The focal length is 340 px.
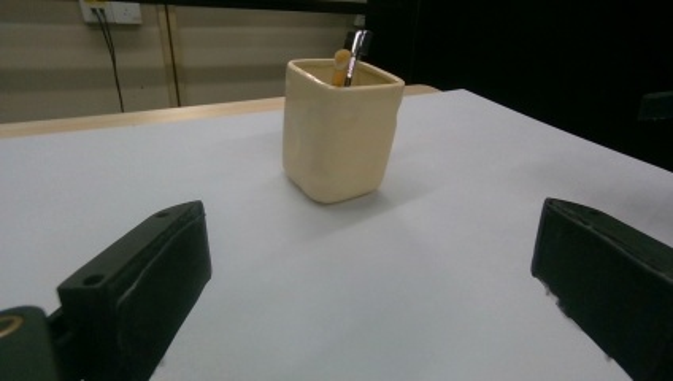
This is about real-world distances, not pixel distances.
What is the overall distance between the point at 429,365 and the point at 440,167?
254 millimetres

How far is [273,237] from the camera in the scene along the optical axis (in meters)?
0.27

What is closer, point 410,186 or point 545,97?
point 410,186

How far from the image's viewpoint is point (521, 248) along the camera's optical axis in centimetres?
29.8

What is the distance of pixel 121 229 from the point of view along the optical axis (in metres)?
0.26

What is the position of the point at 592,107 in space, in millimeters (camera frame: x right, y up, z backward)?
(718, 231, -951)

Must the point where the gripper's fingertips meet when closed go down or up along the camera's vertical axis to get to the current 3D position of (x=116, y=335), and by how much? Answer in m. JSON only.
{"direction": "down", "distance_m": 0.018}

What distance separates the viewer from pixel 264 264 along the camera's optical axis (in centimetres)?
24.6

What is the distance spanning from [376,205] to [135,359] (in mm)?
273

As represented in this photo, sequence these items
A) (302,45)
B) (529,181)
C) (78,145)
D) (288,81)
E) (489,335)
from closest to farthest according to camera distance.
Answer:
(489,335), (288,81), (78,145), (529,181), (302,45)

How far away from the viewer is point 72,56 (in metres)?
1.14

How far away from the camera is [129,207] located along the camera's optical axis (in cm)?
27.8

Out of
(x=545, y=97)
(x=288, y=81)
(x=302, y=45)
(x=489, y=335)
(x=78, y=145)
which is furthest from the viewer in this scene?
(x=302, y=45)

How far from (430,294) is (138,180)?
268 mm

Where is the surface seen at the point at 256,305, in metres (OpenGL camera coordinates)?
(-0.050, -0.073, -0.217)

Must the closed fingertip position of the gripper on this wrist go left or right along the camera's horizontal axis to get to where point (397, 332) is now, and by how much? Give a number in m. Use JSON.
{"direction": "right", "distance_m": 0.028}

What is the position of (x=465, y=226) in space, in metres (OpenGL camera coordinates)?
(0.119, -0.033, -0.314)

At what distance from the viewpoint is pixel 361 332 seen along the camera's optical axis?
0.21 m

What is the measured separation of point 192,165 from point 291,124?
116 mm

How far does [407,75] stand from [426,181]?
52.23 inches

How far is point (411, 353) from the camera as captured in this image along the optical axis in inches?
7.96

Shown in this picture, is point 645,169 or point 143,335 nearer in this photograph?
point 143,335

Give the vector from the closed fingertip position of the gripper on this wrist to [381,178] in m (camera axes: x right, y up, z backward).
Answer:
(0.033, 0.017, -0.216)

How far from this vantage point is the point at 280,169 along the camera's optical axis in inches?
14.07

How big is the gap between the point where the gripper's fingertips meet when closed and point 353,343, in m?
0.12

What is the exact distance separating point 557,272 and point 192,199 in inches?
11.01

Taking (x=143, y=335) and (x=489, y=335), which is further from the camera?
(x=489, y=335)
